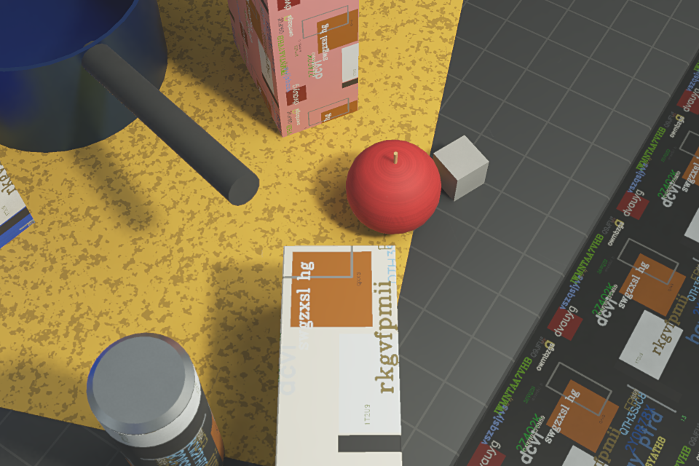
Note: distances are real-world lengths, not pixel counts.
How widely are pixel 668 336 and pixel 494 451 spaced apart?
0.380 meters

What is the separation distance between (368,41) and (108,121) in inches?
8.34

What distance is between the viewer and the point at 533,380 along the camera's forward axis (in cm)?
159.0

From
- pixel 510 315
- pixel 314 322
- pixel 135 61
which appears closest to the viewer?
pixel 314 322

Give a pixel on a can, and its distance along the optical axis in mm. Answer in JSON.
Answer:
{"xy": [153, 403], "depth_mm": 449}

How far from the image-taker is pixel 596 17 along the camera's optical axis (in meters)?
0.751

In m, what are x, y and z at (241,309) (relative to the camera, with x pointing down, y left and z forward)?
(0.051, 0.072, 0.622)

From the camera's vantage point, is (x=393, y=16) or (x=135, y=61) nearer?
(x=135, y=61)

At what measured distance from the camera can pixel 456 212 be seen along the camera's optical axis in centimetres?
66.0

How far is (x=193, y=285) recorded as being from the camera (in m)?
0.631

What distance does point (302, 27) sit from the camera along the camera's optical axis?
23.65 inches

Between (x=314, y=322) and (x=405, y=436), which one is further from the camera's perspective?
(x=405, y=436)

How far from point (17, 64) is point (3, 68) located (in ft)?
0.414

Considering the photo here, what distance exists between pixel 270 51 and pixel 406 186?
0.127m

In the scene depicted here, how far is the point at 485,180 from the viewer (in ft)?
2.210

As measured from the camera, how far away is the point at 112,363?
1.507ft

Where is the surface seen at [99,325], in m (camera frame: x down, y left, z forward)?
(0.061, 0.165, 0.616)

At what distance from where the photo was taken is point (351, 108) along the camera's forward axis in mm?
697
